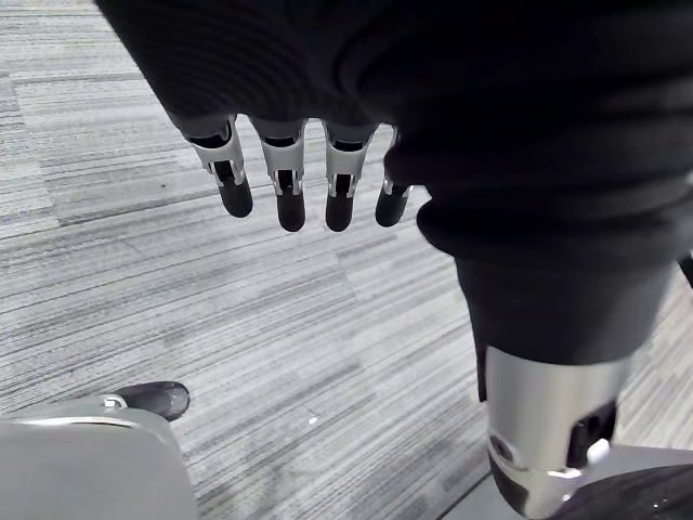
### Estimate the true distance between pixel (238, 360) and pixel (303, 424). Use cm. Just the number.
15.5

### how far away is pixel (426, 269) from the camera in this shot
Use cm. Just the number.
76.0

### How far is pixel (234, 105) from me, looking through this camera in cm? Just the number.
7.7

